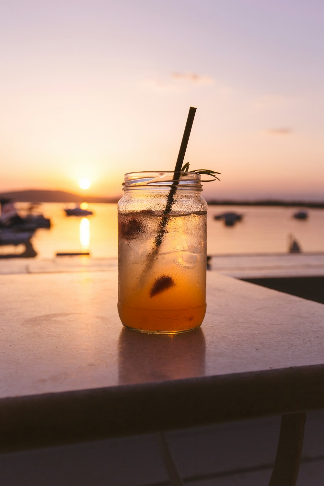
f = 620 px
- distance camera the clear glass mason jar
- 521 mm
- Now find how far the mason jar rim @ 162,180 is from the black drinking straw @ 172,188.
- 12 mm
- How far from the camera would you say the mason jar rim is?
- 514 mm
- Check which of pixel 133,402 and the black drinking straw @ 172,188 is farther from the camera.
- The black drinking straw @ 172,188
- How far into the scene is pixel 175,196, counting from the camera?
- 528 mm
